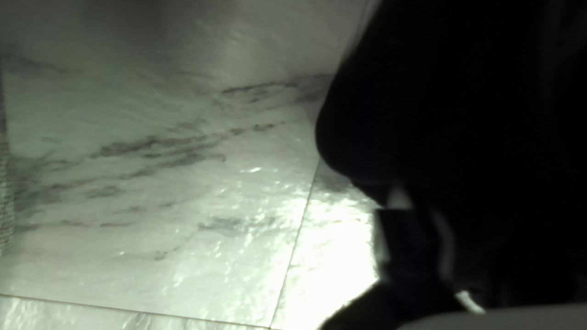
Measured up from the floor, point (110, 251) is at 0.000 m.
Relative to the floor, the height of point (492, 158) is 0.017 m.
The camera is 0.160 m above the floor.
